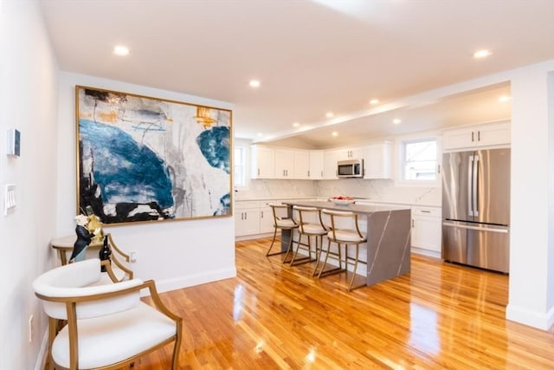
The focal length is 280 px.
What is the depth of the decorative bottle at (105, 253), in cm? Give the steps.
Edges: (108, 236), (101, 271)
Real size ≈ 30.9 cm
Apparent size = √((108 - 101)² + (271 - 236)²) = 36 px
Depth = focal length × real size / apparent size = 280 × 30.9 / 36 = 240.3 cm
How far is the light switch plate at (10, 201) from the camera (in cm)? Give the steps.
Edges: (8, 184), (8, 215)
Real size ≈ 13.5 cm
Apparent size = 215 - 184 = 31 px
Depth = focal length × real size / apparent size = 280 × 13.5 / 31 = 121.9 cm
